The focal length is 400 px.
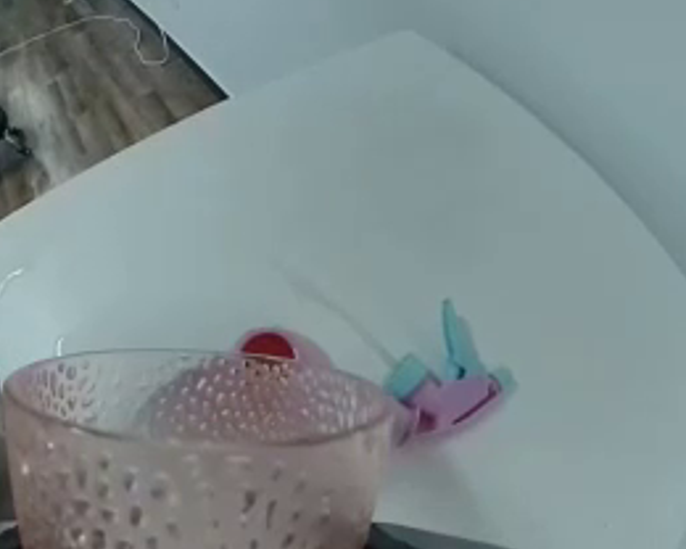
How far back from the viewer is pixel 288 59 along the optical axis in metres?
0.939

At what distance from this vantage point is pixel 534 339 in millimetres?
320

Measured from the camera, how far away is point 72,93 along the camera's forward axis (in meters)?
1.637

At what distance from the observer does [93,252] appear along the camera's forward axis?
32.3 cm

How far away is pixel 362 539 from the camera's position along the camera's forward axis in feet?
0.233

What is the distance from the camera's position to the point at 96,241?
32.9 centimetres

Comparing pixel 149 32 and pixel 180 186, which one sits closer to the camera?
pixel 180 186

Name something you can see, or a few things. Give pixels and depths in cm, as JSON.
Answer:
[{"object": "translucent pink dimpled cup", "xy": [191, 547], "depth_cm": 4.6}]

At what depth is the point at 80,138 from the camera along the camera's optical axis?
4.834 feet

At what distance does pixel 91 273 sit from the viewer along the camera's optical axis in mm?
312

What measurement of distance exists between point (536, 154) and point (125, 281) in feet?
1.380

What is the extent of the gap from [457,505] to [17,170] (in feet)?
6.445

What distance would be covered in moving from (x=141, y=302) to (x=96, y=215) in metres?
0.121

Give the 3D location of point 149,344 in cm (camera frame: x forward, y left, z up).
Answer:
(28.5, 14.9, -5.4)

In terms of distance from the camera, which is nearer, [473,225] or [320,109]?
[473,225]

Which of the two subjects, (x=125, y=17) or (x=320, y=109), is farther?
(x=125, y=17)

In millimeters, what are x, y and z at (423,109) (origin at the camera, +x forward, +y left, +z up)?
(443, -91, 175)

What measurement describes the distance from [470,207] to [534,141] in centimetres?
13.2
